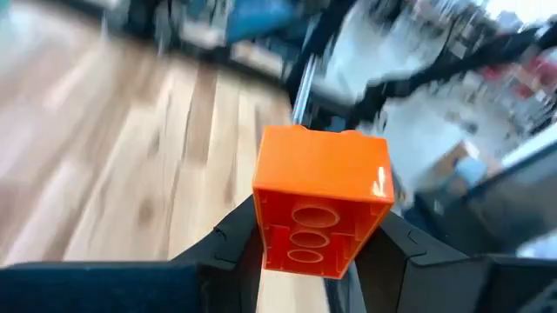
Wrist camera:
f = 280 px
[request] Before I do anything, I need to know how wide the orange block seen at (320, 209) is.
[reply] The real width of the orange block seen at (320, 209) is roughly 3.2 centimetres.
